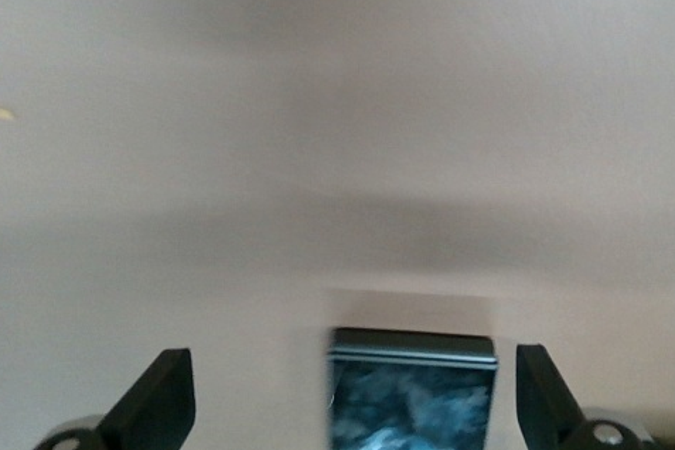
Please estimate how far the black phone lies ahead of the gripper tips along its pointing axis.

Approximately 7.3 cm.

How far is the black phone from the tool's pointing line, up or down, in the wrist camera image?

Down: 5.3 cm.

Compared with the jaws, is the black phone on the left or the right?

Right.

